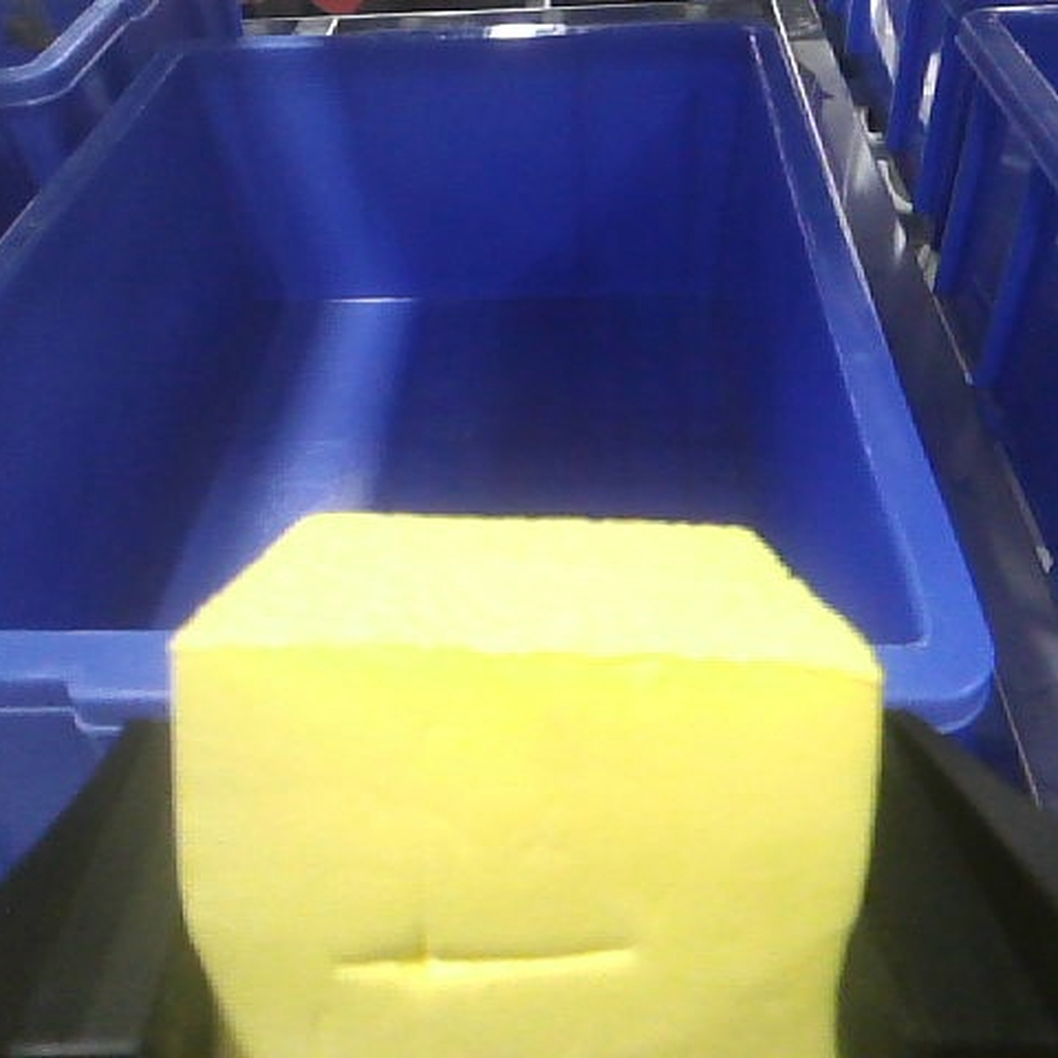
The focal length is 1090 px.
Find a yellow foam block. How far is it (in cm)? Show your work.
Position in the image: (525, 783)
Edge pixels: (177, 785), (873, 785)
Apparent size = 873 - 177 = 696 px
True size ≈ 5.1 cm
Depth = focal length · true size / apparent size = 1090 · 5.1 / 696 = 8.0 cm
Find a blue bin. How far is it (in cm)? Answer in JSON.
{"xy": [373, 270], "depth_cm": 72.3}
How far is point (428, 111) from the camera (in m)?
0.653
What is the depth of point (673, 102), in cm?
64.6
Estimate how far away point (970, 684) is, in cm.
27.2
